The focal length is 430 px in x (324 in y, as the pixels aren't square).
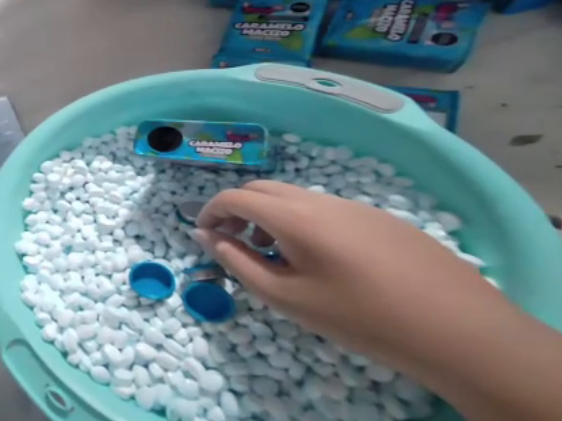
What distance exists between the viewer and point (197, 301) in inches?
12.19

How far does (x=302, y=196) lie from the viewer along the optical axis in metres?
0.279

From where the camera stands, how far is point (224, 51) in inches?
16.92

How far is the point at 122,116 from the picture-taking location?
1.115ft

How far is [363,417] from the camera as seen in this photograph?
30.7 centimetres

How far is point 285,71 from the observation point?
0.346m

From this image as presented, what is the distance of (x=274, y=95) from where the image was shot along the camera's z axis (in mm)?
352

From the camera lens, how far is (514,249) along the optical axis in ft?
1.080

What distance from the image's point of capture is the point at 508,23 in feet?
1.599
